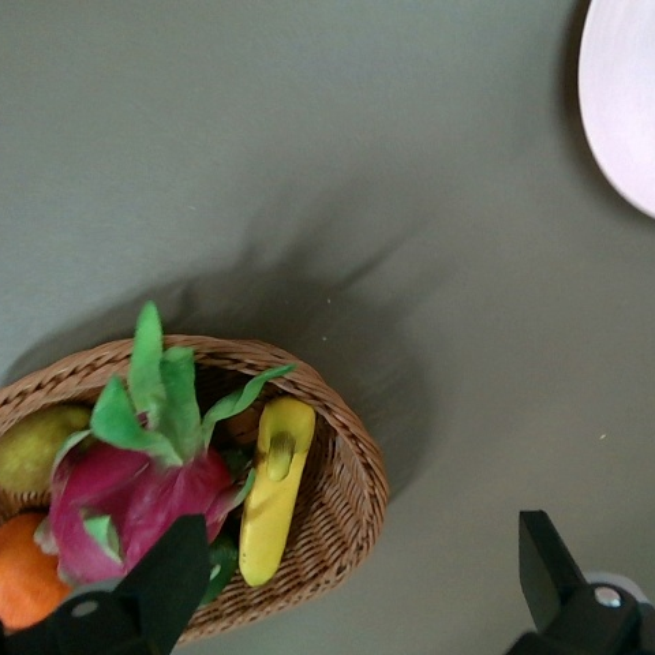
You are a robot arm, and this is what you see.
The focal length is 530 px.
**Question:** Which side of the orange at pixel (11, 583) would I tap, right or left as seen in the image, to move it farther from the banana at pixel (288, 419)?
**Answer:** Right

**Question:** If the arm was aimed at the orange at pixel (11, 583) but stopped at the banana at pixel (288, 419), on which side of its target did it miss, left or right?
**Answer:** Right

**Question:** Treating the image as a 2D array with row 0 at the bottom, is the banana at pixel (288, 419) in a lower-numbered row than the orange at pixel (11, 583)?
**Answer:** No

